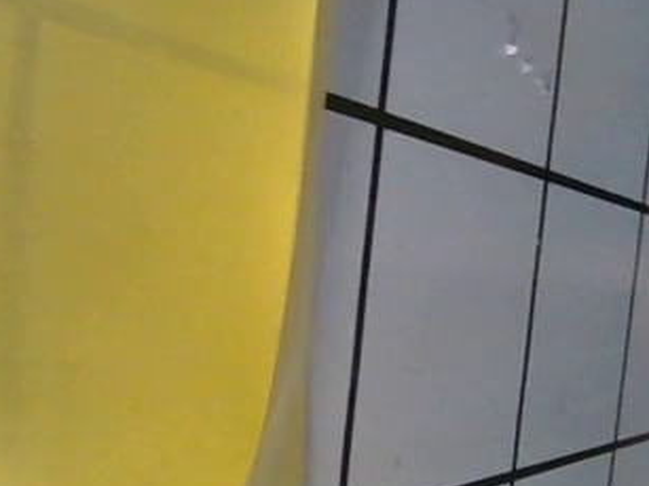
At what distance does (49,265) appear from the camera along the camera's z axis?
0.434 feet

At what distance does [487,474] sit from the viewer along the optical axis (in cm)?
26.9

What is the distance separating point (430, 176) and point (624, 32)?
0.489 ft

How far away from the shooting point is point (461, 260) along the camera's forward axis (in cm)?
24.5

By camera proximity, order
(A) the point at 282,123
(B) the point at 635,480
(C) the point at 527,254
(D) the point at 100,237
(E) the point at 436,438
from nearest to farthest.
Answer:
1. (D) the point at 100,237
2. (A) the point at 282,123
3. (E) the point at 436,438
4. (C) the point at 527,254
5. (B) the point at 635,480

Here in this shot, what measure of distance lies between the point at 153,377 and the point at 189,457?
2.0 centimetres

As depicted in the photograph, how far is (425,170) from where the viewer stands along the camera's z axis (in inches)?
8.90

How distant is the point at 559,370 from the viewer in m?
0.31

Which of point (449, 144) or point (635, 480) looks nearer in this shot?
point (449, 144)

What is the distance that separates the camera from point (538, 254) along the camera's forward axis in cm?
28.8

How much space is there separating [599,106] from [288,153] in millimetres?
178

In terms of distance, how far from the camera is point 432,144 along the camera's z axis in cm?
22.7

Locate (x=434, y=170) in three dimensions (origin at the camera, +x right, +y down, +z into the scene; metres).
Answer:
(0.028, -0.019, 0.229)

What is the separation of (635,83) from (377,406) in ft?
0.65

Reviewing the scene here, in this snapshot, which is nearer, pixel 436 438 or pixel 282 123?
pixel 282 123

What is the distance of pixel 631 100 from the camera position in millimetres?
346

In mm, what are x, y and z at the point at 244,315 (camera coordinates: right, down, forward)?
(-17, 15, 171)

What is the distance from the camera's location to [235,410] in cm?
17.1

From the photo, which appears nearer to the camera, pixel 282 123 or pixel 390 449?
pixel 282 123

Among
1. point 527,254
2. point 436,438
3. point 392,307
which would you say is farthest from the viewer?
point 527,254

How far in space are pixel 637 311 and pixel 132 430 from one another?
0.28 metres

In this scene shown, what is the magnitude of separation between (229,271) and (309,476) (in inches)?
2.27

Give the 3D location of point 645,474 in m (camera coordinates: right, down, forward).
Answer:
(0.148, 0.108, 0.403)
